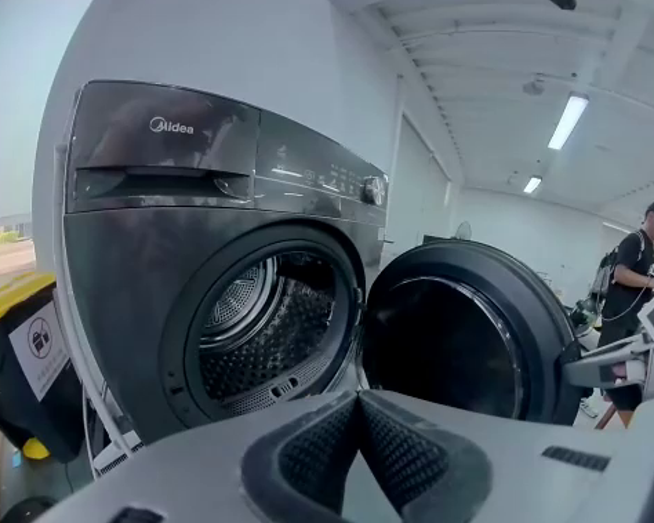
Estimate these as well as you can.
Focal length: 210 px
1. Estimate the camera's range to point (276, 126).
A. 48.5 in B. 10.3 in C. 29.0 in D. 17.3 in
B.
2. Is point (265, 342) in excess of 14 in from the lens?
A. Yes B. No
A.
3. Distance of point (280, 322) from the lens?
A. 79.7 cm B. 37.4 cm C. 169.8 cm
A.
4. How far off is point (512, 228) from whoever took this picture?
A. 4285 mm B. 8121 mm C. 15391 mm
A.
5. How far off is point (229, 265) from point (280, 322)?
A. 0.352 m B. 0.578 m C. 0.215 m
B.
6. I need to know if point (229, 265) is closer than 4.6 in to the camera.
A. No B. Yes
A.
